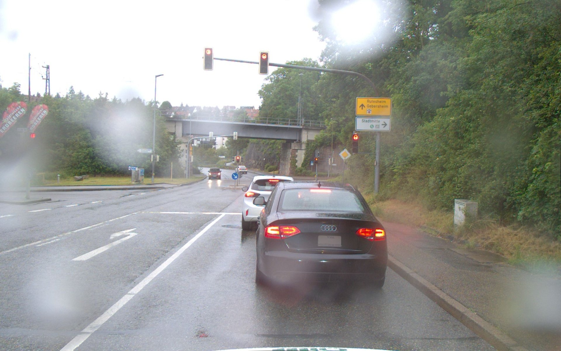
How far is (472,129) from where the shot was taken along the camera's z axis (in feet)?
42.4

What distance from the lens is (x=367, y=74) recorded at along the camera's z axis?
37302 mm

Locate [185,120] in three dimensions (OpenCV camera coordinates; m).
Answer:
(-16.07, -8.07, 76.02)

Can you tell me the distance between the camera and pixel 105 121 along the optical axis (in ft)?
220

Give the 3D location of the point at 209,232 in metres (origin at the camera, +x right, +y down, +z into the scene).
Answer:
(-1.90, 1.44, 11.91)

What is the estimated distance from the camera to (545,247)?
28.3ft

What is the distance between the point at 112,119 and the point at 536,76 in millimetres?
65118

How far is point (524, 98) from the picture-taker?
10.3 meters

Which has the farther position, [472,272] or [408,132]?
[408,132]

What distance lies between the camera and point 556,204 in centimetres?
880

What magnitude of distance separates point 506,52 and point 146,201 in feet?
60.8

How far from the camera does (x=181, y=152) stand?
6797cm

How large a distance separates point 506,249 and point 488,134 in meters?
3.53

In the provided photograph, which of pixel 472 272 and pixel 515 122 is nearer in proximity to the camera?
pixel 472 272

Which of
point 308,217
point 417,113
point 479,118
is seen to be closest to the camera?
point 308,217

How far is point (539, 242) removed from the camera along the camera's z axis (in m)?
9.05

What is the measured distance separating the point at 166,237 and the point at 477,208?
7363 mm

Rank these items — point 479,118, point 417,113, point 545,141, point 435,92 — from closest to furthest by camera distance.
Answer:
1. point 545,141
2. point 479,118
3. point 435,92
4. point 417,113

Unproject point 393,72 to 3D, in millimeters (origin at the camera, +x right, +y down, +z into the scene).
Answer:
(7205, -6299, 31264)

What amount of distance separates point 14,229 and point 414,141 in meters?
14.4

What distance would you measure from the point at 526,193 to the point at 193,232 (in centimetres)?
770

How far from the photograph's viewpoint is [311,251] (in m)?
5.71

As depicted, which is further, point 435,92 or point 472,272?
point 435,92
